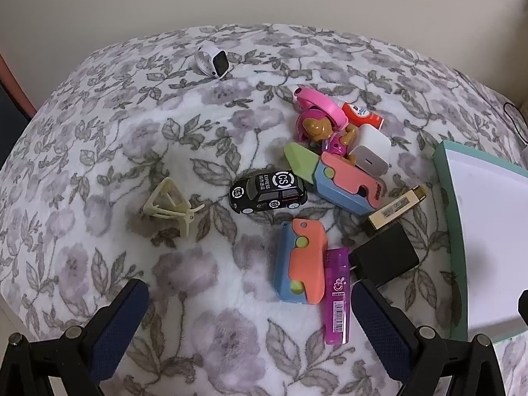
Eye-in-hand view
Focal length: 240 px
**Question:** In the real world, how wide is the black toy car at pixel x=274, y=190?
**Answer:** From the image, the width of the black toy car at pixel x=274, y=190 is estimated at 3.4cm.

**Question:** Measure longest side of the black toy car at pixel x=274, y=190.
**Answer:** Lengthwise, the black toy car at pixel x=274, y=190 comes in at around 7.1cm.

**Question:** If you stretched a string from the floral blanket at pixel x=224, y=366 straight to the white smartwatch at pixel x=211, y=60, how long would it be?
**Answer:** From the floral blanket at pixel x=224, y=366 to the white smartwatch at pixel x=211, y=60 it is 37.0cm.

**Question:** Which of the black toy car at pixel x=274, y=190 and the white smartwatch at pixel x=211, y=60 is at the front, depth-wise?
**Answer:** In the comparison between the black toy car at pixel x=274, y=190 and the white smartwatch at pixel x=211, y=60, the closer to the camera is the black toy car.

